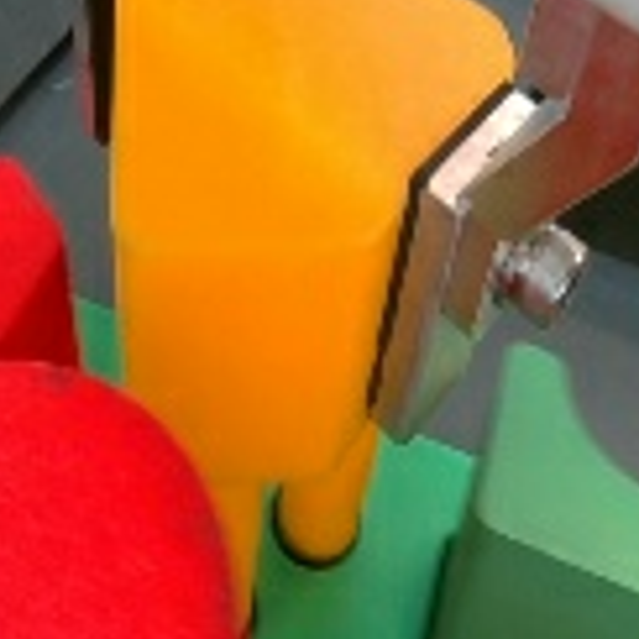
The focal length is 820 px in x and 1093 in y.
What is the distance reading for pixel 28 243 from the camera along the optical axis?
16.9cm

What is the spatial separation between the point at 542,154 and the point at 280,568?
0.360 feet

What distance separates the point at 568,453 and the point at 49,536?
0.10m

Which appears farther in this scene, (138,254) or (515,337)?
(515,337)

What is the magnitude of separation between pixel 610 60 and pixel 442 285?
28 millimetres

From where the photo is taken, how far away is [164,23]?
122 millimetres

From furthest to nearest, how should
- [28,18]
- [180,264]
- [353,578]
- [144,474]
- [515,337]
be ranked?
1. [28,18]
2. [515,337]
3. [353,578]
4. [180,264]
5. [144,474]

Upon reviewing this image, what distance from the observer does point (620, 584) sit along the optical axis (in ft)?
0.46

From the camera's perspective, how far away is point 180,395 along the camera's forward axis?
0.11 meters

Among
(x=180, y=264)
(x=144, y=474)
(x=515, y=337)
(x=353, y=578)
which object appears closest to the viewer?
(x=144, y=474)

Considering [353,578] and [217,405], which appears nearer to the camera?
[217,405]

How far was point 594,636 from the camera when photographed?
14.7 cm

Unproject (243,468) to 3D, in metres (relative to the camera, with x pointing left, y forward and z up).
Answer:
(0.012, 0.122, -0.017)

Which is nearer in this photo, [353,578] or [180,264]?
[180,264]

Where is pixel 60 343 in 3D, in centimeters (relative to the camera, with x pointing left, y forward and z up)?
(5.8, 17.7, -0.4)

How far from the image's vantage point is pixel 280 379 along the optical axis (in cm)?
11.3

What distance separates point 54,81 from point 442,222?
311 mm

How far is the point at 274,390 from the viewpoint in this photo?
11.4 centimetres

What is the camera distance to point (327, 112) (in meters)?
0.12

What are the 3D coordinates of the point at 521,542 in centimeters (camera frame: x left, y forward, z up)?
(-3.3, 14.2, -2.8)

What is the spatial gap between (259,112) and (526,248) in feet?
0.12

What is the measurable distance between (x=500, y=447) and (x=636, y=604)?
29mm

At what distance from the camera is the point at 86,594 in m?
0.07
